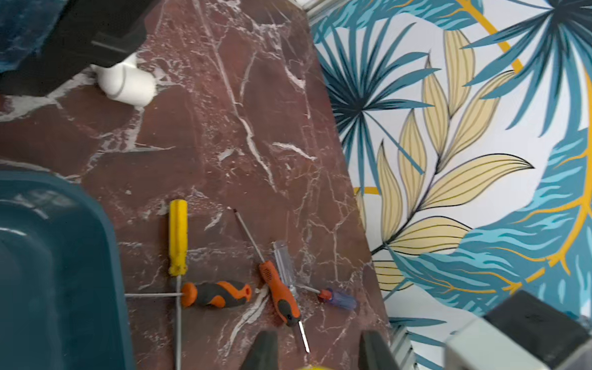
depth at point 360,59: 77.3 centimetres.
point 413,237-point 123,266 closer to camera: Point 123,266.
far object point 482,39 vs point 84,198: Point 482,39.
point 300,89 distance from lens: 65.5 centimetres.
viewer distance to point 287,64: 63.8 centimetres.
